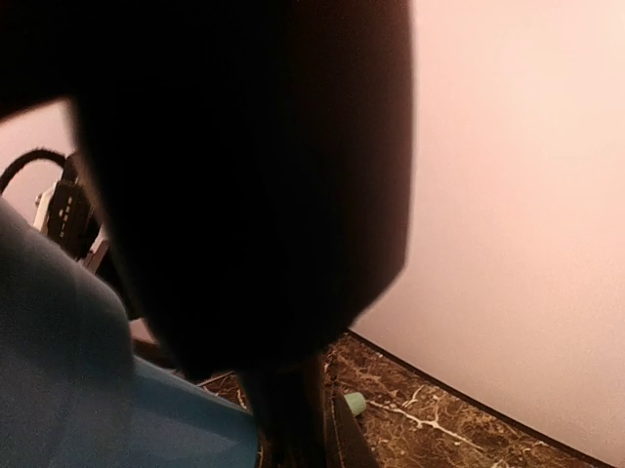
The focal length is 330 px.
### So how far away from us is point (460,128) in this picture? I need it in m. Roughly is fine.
Depth: 0.48 m.

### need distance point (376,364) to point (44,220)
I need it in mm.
Estimated: 651 mm.

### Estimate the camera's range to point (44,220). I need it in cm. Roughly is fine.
14 cm, roughly.

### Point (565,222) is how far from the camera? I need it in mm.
The camera is 370 mm from point (565,222).

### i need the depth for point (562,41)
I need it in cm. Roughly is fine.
Its depth is about 30 cm.

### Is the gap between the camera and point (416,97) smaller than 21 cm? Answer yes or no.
no

